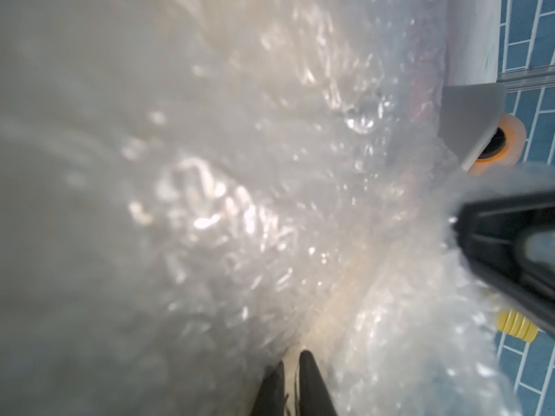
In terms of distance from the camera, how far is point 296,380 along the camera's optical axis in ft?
0.29

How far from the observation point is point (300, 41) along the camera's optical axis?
0.214ft

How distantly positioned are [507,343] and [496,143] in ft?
2.05

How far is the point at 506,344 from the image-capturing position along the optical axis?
0.52 m

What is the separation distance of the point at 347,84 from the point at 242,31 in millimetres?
39

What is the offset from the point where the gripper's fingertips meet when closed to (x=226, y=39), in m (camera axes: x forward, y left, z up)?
(-0.036, 0.019, 0.090)

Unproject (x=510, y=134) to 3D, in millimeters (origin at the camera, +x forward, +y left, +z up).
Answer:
(172, -185, 55)

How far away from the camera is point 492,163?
7.09 inches

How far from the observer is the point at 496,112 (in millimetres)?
169

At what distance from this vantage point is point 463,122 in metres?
0.18

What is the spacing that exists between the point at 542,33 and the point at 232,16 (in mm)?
729

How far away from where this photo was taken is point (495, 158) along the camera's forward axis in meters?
0.18

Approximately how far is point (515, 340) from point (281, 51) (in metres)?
0.80

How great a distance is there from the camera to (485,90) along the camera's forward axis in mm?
174

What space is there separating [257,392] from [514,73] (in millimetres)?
835

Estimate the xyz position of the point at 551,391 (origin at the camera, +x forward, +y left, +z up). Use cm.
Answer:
(46.0, -61.1, -38.2)

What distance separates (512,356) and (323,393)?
2.504 feet

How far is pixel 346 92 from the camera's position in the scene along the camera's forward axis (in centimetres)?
8.0

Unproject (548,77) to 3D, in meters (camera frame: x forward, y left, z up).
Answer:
(0.510, -0.638, 0.288)
